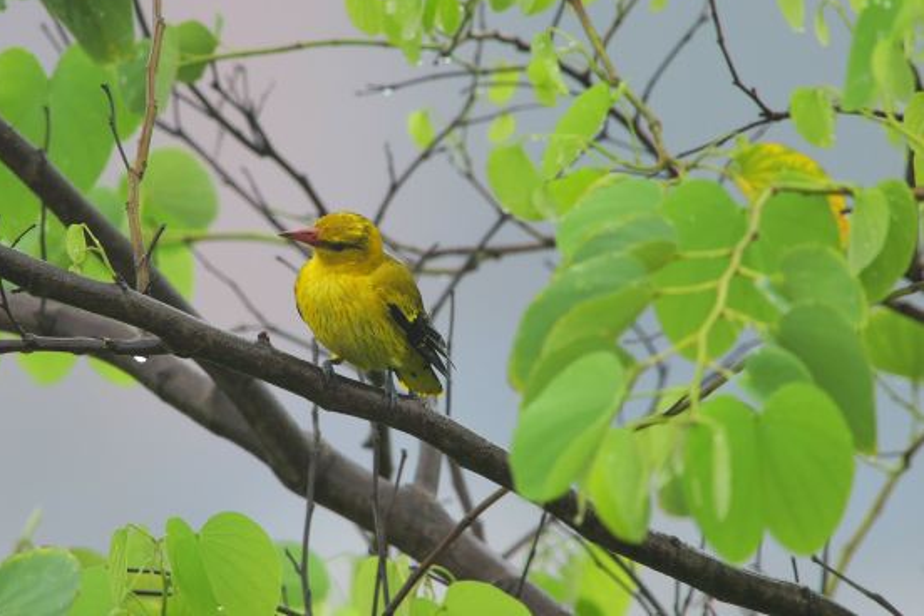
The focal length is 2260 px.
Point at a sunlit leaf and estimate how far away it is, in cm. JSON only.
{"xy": [802, 467], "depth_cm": 165.2}
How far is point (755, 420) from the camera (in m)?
1.666
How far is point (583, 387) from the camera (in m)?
1.625
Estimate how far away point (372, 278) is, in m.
2.823
